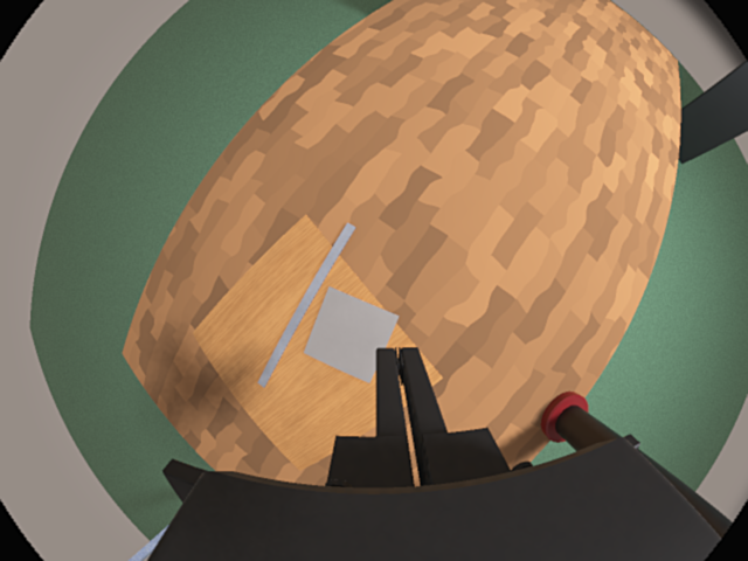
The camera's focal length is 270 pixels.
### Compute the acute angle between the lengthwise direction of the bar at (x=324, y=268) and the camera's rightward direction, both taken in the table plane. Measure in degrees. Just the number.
59

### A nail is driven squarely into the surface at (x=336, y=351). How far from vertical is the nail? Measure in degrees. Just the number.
0

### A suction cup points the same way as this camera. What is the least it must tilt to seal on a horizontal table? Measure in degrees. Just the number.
7

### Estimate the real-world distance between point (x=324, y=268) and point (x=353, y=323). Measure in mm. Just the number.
89

